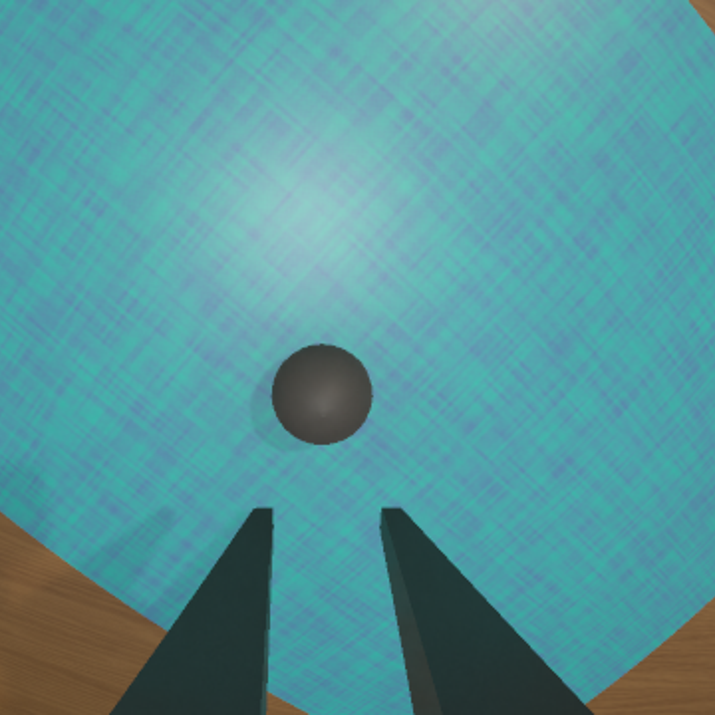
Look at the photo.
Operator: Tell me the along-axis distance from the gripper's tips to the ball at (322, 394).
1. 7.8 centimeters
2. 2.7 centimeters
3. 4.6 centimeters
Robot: 1
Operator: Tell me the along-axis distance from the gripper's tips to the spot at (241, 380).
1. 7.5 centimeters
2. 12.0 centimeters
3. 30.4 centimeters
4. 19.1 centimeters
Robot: 2
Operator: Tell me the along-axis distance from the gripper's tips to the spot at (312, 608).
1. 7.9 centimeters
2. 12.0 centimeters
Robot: 2
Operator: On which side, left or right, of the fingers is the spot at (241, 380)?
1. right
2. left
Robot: 2
